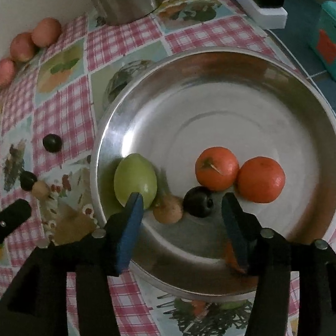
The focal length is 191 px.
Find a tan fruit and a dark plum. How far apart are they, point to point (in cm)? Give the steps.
Tan fruit: pixel (168, 210), depth ~ 14.9 cm
Dark plum: pixel (198, 202), depth ~ 14.7 cm
Difference across the image ~ 2.5 cm
Depth difference = 14.9 - 14.7 = 0.2 cm
Distance = sqrt(difference across the image**2 + depth difference**2) = sqrt(2.5**2 + 0.2**2) = 2.5 cm
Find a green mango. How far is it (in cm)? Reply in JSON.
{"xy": [135, 179], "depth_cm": 15.1}
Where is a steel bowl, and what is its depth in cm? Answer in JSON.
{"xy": [213, 59], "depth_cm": 18.1}
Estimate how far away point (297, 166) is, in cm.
15.8
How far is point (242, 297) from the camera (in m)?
0.107
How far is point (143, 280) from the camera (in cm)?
15.1
